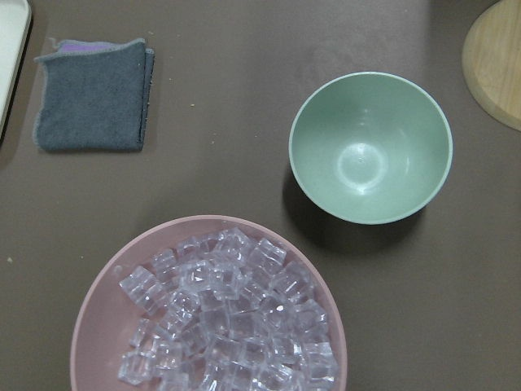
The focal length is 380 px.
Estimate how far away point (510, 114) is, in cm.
35.5
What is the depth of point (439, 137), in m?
0.322
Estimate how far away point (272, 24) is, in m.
0.418
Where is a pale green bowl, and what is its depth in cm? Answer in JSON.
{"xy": [371, 140], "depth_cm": 37.1}
